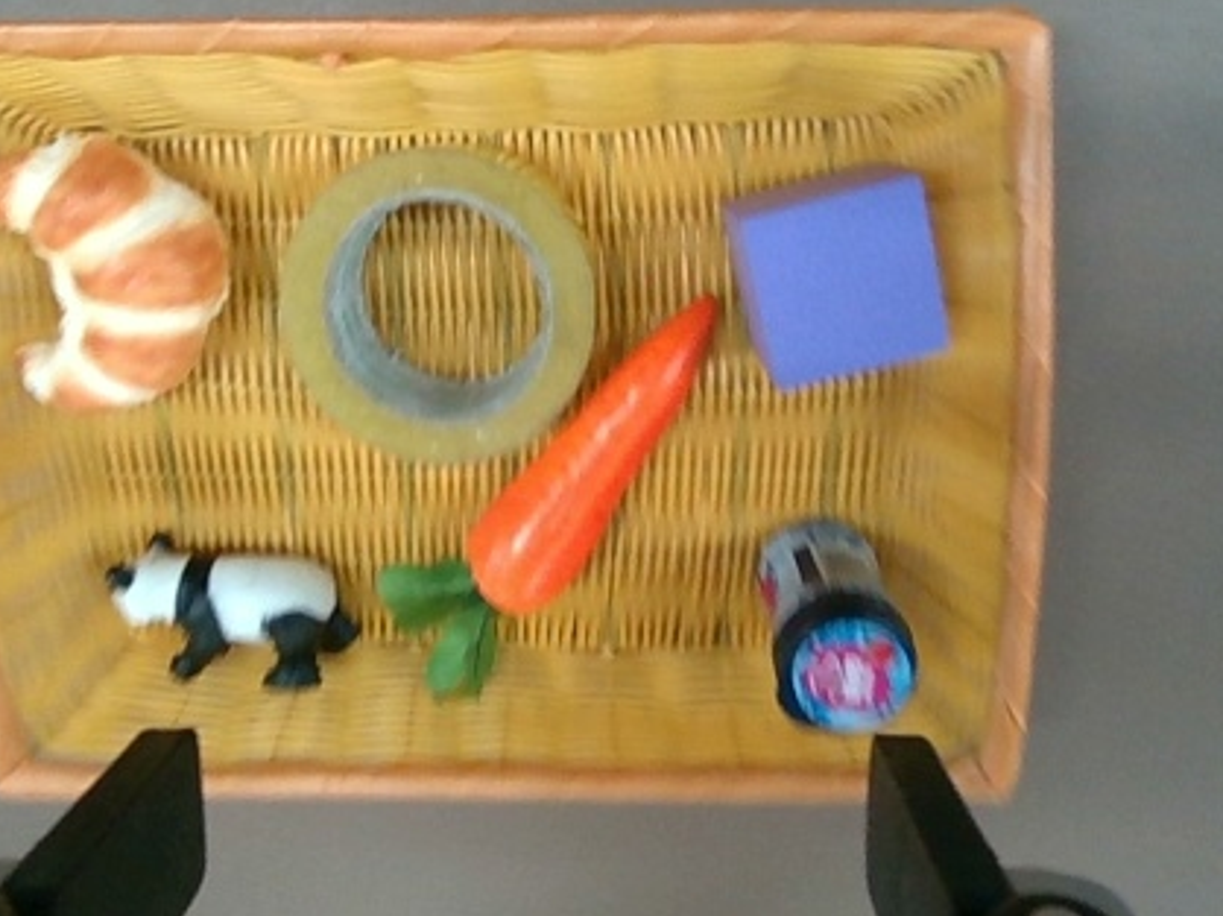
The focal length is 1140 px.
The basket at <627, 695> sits 45.9 cm from the camera.
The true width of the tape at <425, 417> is 10.7 cm.
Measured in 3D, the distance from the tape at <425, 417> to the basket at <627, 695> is 14.7 cm.
